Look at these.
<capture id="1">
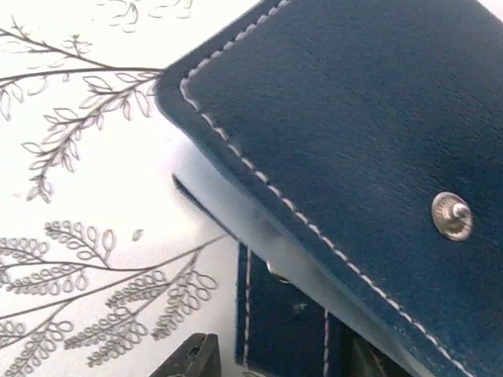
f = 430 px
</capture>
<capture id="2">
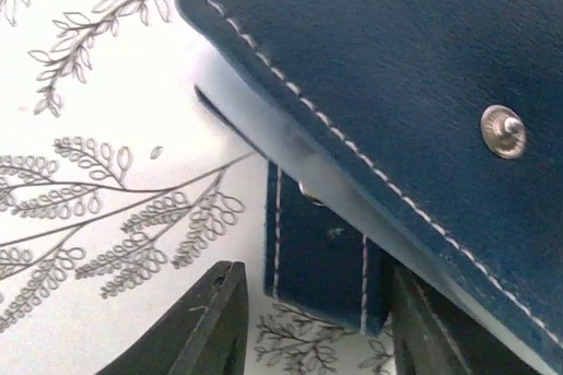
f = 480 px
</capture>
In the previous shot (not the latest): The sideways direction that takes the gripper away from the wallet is left.
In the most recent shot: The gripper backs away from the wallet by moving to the left.
